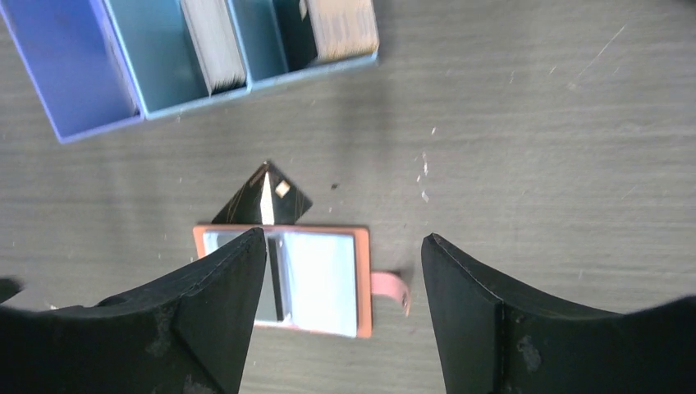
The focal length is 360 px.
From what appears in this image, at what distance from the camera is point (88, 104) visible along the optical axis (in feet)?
0.843

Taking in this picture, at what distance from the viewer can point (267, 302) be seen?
325 millimetres

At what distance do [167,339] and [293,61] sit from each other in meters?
0.232

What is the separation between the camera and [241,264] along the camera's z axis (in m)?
0.116

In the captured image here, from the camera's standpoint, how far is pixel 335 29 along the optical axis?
0.180 metres

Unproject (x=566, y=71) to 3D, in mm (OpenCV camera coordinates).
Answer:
(145, -85, 236)

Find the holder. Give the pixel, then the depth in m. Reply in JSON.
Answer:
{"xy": [324, 279], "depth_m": 0.309}

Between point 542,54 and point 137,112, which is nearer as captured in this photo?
point 542,54

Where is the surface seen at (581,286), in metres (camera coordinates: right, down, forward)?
(0.183, 0.069, 0.278)

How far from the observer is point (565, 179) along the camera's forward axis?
256mm

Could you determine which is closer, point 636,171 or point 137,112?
point 636,171

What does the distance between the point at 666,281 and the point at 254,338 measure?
353mm

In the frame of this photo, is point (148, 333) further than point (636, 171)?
No

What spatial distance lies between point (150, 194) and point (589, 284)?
38.0 centimetres

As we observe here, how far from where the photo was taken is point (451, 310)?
10.7 cm

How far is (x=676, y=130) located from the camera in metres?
0.235

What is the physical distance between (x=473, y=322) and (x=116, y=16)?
24.7 centimetres

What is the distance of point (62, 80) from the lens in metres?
0.245
